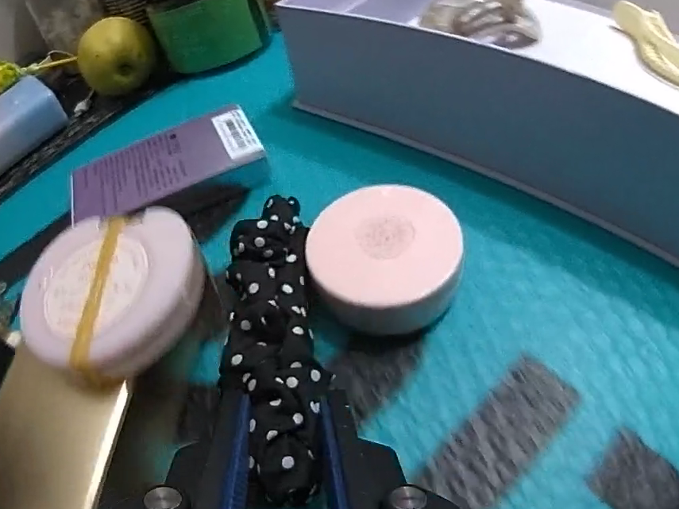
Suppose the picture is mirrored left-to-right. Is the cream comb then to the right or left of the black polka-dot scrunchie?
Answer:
Left
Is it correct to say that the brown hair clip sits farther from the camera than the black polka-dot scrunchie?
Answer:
Yes
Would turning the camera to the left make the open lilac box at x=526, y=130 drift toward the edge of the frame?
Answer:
Yes
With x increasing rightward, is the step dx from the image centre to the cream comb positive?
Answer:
Yes
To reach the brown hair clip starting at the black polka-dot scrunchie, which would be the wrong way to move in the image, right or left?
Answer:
Left
